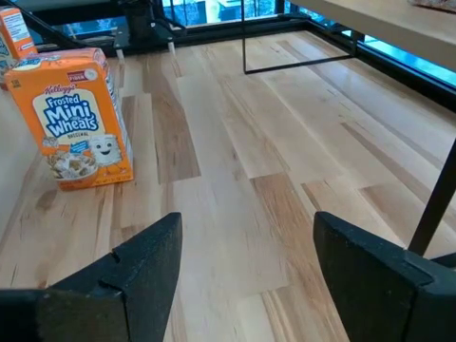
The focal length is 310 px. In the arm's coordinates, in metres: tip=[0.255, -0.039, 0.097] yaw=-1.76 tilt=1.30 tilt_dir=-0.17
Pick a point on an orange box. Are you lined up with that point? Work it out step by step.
Orange box: at (61, 85)
Spot straight below the gripper: below the image
Error right in the image ≈ -0.143 m
Error up in the image ≈ 0.163 m
Image right, in the arm's axes = (cos(yaw), sin(yaw)) = (cos(-1.76), sin(-1.76)) = (-0.188, -0.982)
Image up, in the arm's axes = (-sin(yaw), cos(yaw)) = (0.982, -0.188)
Move = error right × image right + error up × image up = -0.143 × (-0.188, -0.982) + 0.163 × (0.982, -0.188) = (0.187, 0.110) m
New position = tip + move = (0.255, -0.039) + (0.187, 0.110) = (0.442, 0.071) m
Length of the move = √(0.187² + 0.110²) = 0.217 m
Lined up (within 0.02 m)? 0.217 ≥ 0.02, so no
